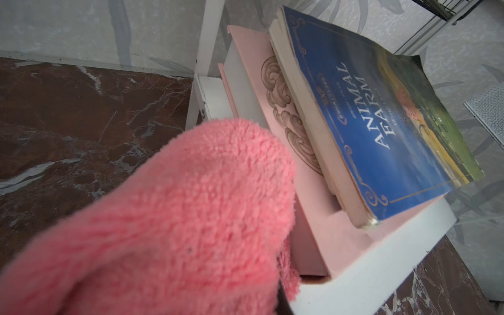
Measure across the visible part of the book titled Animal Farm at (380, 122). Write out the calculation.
Actual size ≈ 14.6 cm
Endpoints: (337, 26), (417, 205)
Size in the image = sqrt((417 - 337)^2 + (205 - 26)^2) = 196 px
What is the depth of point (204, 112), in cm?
14.5
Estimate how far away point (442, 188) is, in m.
0.13
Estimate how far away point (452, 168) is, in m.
0.15
